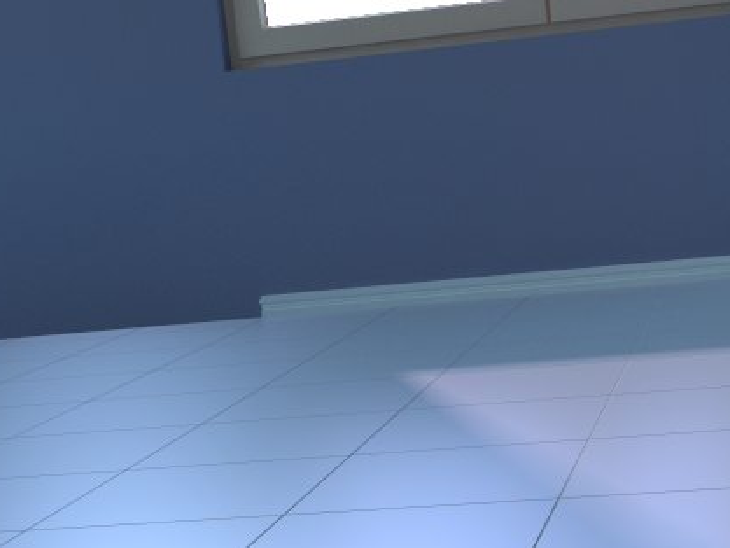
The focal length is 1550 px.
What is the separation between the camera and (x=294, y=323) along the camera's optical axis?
4338 mm

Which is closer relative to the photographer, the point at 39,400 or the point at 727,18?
the point at 39,400

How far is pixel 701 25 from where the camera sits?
4.14m

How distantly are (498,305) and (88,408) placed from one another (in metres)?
1.32

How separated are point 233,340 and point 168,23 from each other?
1000 millimetres

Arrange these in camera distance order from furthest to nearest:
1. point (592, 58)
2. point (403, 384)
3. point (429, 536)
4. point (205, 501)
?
1. point (592, 58)
2. point (403, 384)
3. point (205, 501)
4. point (429, 536)

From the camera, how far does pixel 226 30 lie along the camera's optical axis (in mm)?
4547

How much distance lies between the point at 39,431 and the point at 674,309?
60.7 inches

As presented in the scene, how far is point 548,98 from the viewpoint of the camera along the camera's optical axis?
4.27 m

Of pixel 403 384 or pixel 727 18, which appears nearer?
pixel 403 384

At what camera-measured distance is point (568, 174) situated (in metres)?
4.28

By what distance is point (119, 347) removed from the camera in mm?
4250

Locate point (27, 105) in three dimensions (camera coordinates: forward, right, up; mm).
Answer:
(4666, -981, 490)

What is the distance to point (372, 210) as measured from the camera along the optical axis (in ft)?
14.6

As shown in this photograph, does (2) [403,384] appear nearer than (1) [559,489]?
No

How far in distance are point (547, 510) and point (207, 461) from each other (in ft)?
2.53

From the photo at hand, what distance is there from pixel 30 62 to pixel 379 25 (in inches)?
40.9

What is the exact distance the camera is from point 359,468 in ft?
7.90

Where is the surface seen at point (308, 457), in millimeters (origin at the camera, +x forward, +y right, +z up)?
(2534, -90, -299)

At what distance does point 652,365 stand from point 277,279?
1747mm

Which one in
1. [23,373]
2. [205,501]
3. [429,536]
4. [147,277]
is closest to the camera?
[429,536]

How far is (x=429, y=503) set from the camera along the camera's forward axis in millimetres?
2135

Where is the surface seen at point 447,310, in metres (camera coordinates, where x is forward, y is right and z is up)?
(4.22, 0.22, -0.10)
